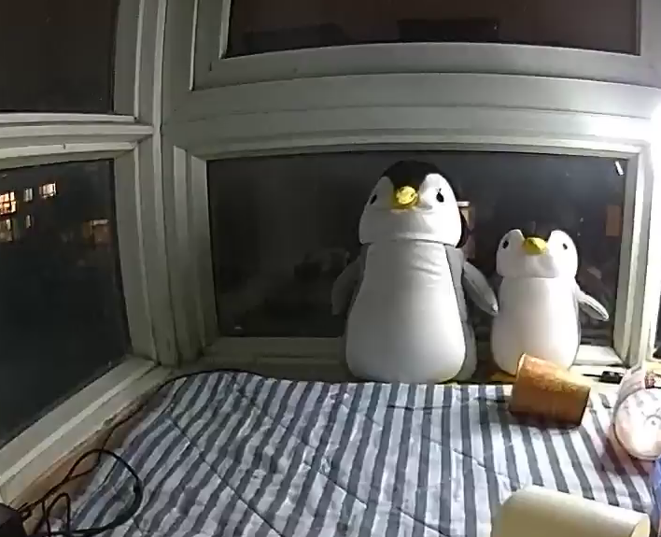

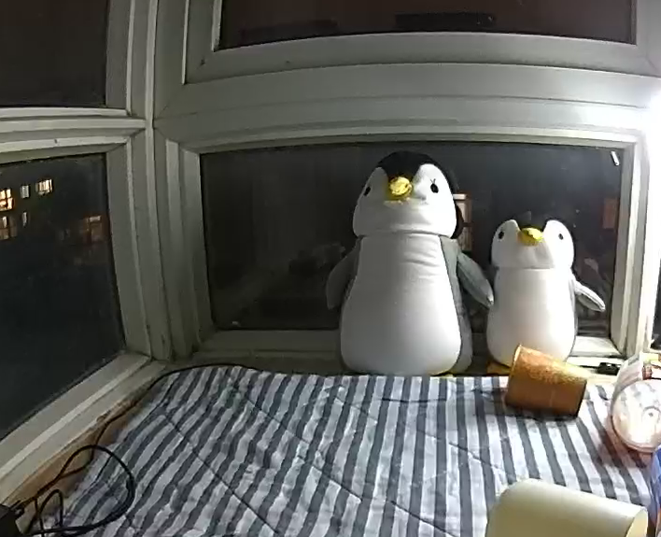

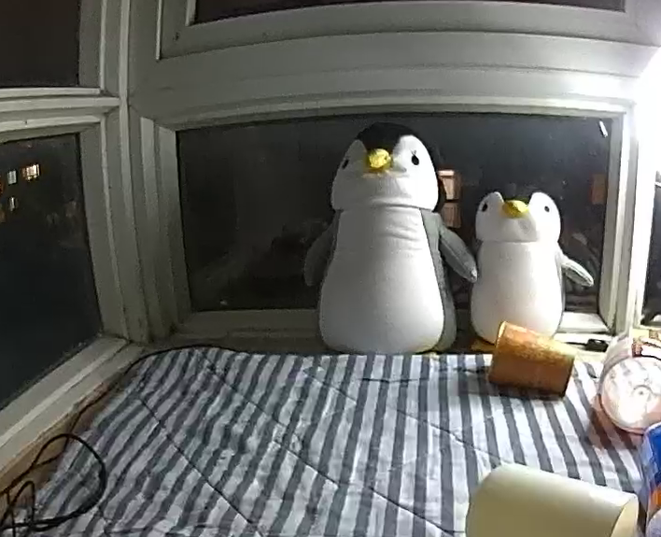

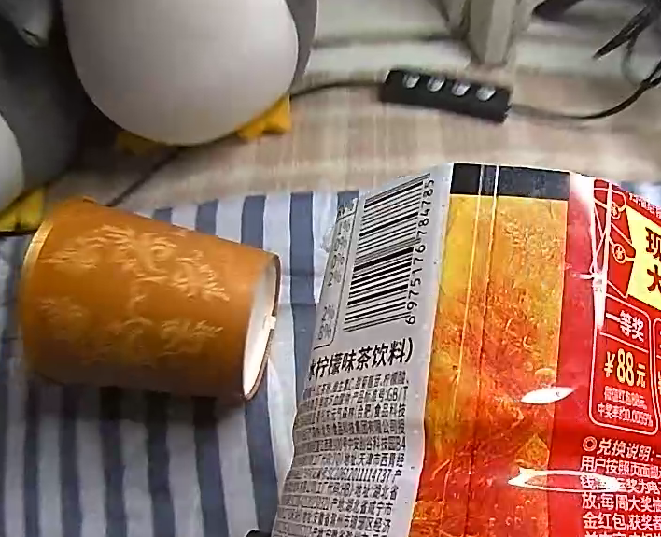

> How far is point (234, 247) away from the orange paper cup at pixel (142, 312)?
About 0.040 metres apart.
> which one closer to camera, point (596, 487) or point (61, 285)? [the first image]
Point (596, 487) sits closer.
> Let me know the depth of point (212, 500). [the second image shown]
The depth is 0.484 metres.
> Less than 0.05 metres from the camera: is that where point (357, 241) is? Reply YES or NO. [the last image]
NO
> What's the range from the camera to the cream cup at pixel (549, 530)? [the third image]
Roughly 0.292 metres from the viewpoint.
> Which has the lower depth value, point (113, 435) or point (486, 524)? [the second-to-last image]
The nearer one is point (486, 524).
